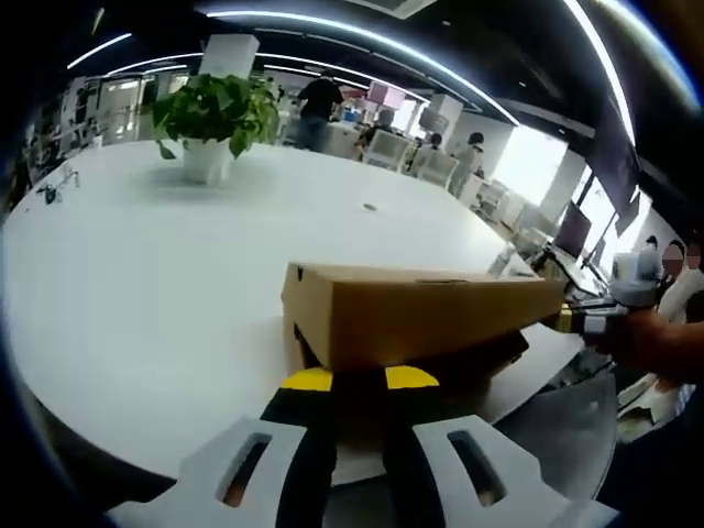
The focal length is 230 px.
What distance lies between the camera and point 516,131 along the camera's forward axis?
4.070 metres

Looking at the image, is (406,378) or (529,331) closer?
(406,378)

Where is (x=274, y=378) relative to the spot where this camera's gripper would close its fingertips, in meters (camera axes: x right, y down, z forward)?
(-0.090, 0.074, 0.089)

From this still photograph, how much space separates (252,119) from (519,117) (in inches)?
242.91

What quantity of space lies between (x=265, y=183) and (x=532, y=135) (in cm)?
597.2

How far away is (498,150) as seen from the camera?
178.88 inches

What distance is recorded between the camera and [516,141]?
4121mm

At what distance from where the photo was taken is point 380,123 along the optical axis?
245.8 cm

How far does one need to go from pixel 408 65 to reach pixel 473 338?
6014 mm

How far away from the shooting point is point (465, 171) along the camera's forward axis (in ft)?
10.678

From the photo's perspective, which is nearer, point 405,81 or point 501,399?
point 501,399

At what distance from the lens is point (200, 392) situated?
166 mm

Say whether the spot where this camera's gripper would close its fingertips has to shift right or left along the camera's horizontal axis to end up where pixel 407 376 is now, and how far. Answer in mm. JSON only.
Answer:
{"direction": "right", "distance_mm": 22}

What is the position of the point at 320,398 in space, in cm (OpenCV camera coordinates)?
(-1.5, 5.1, 7.5)

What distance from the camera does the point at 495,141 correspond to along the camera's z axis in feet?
15.115

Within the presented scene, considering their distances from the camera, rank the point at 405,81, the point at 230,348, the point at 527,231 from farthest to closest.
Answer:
1. the point at 405,81
2. the point at 527,231
3. the point at 230,348

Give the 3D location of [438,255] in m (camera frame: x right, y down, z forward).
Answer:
(0.195, -0.016, 0.561)

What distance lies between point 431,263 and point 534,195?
5.157 m

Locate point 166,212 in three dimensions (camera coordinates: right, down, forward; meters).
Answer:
(-0.406, -0.103, 0.352)

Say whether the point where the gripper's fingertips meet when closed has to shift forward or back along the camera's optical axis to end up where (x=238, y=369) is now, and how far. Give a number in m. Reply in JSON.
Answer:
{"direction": "forward", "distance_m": 0.081}

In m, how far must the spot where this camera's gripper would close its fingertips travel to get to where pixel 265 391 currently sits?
0.147

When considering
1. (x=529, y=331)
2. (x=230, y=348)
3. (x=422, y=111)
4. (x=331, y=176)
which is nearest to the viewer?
(x=230, y=348)

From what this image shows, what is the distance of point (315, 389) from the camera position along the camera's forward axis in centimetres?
8.0

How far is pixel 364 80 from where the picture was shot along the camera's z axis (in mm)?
5156

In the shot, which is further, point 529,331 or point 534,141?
point 534,141

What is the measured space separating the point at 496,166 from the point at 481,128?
131.9cm

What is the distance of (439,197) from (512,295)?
1.075 m
